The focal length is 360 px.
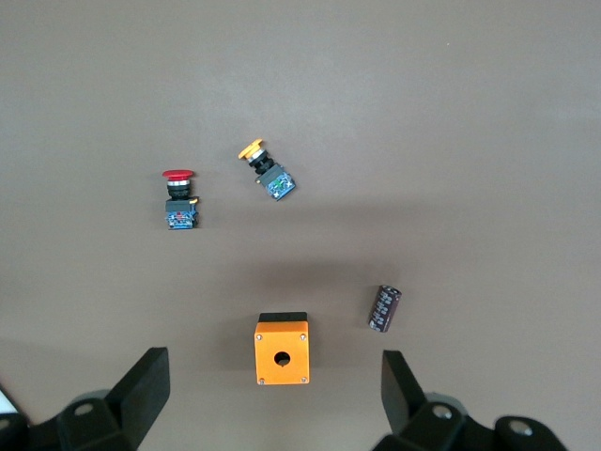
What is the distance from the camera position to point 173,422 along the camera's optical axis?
583mm

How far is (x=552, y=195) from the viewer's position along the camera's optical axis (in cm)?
50.8

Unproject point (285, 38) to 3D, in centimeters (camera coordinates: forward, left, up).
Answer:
(46.4, 2.3, 24.1)

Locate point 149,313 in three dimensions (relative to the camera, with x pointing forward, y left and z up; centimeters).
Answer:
(54.3, 23.0, -12.9)

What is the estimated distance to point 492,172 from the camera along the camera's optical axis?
0.501 metres

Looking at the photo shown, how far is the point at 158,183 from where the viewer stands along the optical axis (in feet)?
1.647

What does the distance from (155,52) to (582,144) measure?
1.924ft

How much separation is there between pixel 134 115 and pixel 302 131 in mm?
226

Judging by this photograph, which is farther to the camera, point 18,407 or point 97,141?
point 18,407

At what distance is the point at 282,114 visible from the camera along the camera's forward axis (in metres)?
0.483

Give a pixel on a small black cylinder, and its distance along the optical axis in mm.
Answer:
(384, 308), 516 mm

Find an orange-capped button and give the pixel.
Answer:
(265,169)

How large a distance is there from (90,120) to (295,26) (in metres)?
0.299

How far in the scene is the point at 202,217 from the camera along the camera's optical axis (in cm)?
51.2

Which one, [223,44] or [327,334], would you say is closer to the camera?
[223,44]

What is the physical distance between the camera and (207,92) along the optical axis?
0.477 m

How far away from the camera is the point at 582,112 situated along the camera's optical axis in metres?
0.485

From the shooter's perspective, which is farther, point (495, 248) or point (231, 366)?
point (231, 366)

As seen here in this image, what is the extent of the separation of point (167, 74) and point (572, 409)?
2.597 feet

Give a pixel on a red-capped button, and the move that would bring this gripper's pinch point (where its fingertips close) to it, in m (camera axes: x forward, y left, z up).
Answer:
(179, 199), offset (0.327, 0.156, 0.097)
